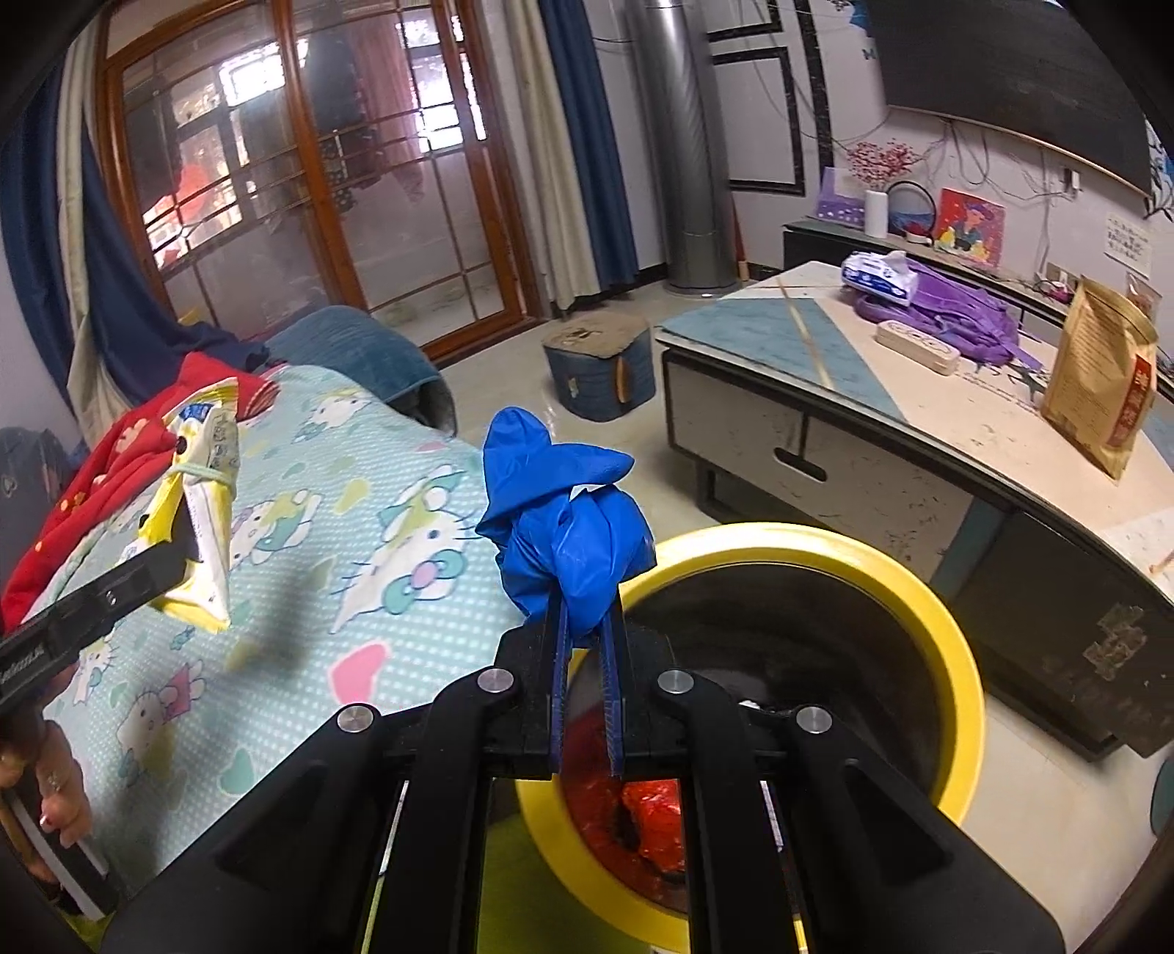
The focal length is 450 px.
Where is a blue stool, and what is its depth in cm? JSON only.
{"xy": [599, 368], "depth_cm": 124.9}
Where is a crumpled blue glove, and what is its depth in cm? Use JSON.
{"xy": [569, 514], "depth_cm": 11.4}
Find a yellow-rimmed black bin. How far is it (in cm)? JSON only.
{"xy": [947, 646], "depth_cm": 19.2}
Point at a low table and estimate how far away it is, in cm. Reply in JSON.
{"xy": [918, 412], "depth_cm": 49.0}
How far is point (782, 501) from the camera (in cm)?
77.2
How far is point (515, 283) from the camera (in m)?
2.11
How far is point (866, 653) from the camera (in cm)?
26.2
